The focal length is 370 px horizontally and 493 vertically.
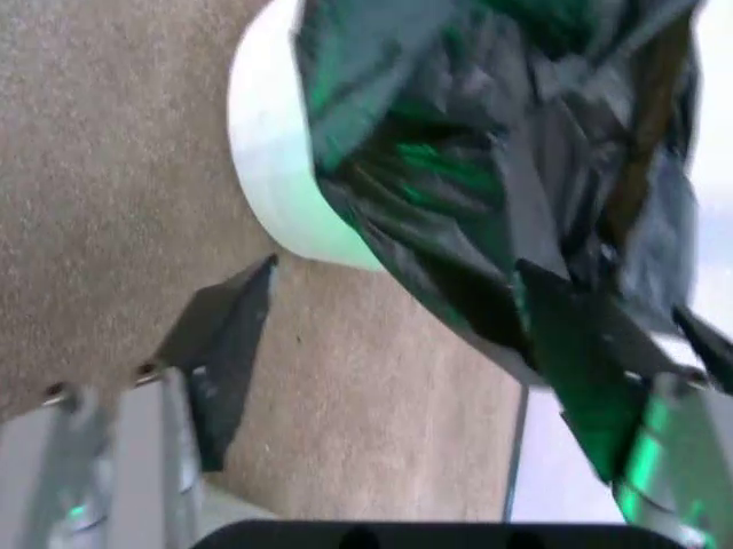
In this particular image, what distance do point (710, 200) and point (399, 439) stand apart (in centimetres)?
78.0

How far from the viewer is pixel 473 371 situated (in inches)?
29.30

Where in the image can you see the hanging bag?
(504, 170)

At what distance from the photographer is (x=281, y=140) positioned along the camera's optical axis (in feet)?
0.955

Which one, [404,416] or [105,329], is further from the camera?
[404,416]

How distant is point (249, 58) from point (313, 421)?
0.295 meters

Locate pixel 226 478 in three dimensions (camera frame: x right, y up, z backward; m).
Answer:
(-0.134, -0.146, -0.358)

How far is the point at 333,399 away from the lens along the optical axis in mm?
459

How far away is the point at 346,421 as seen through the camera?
476 millimetres

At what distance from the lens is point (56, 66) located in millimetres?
254

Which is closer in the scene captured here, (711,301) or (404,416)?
(404,416)

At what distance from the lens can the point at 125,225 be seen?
28.7cm

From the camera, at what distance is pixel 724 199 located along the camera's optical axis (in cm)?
76.3

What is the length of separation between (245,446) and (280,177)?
205 millimetres

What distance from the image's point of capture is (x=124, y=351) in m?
0.288

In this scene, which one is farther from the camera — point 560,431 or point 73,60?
point 560,431

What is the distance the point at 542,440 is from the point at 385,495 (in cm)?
48.3

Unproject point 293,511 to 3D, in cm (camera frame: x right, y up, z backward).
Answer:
(-8.0, -19.9, -41.8)
